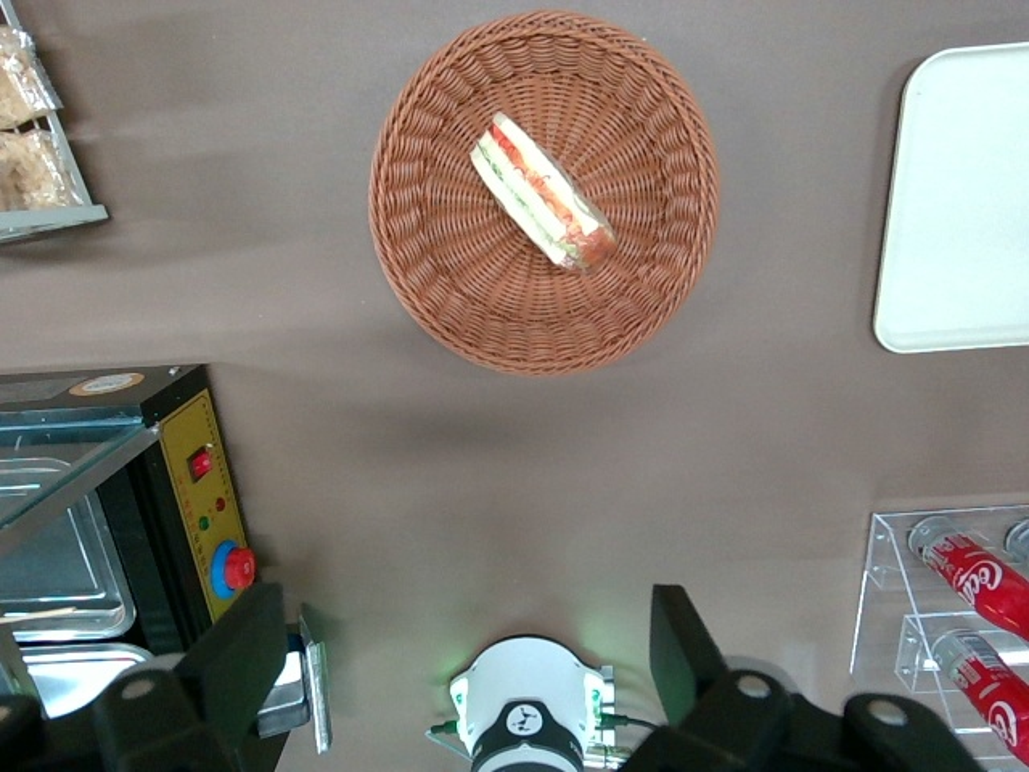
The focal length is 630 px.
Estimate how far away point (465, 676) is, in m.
0.746
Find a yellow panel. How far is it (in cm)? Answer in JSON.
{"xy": [195, 484], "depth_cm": 59.1}
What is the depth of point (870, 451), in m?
0.658
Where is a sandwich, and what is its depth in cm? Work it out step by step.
Location: (542, 193)
Edge pixels: (513, 219), (565, 172)
Size in the image = sqrt((565 - 513)^2 + (219 - 172)^2) = 70 px
Real size ≈ 5.2 cm
Depth = focal length * real size / size in the image = 630 * 5.2 / 70 = 46.8 cm
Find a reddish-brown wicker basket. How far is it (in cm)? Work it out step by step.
Location: (436, 274)
Edge pixels: (368, 192), (717, 192)
Size in the image = 717 - 368 = 349 px
Real size ≈ 29.0 cm
Depth = focal length * real size / size in the image = 630 * 29.0 / 349 = 52.3 cm
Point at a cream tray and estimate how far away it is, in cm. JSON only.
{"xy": [965, 193], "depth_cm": 56.4}
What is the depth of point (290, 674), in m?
0.682
